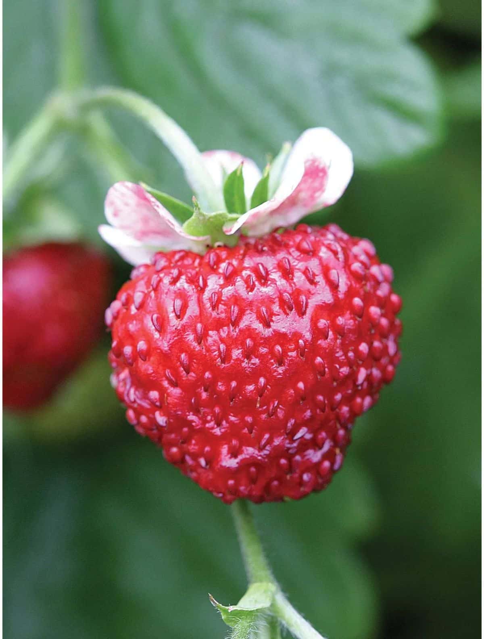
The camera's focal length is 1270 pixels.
Do you know how wide the strawberry at (250,323) is?
0.7 inches.
How far off is the flower at (283,205) from the strawberry at (250,323)?
0.3 inches.
